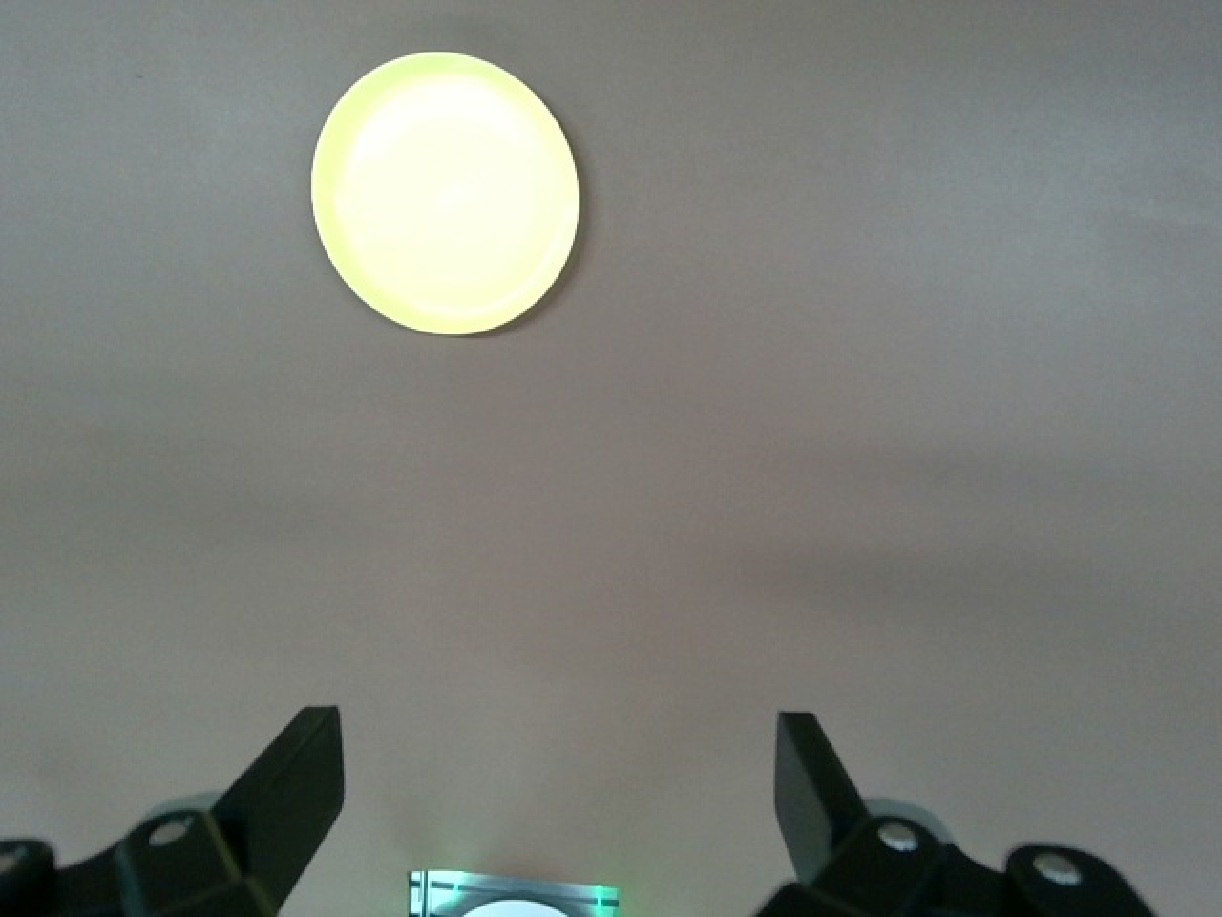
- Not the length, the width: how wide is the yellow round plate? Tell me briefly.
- Around 18.4 centimeters across.
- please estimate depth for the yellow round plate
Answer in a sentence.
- The yellow round plate sits about 52.0 centimeters away.
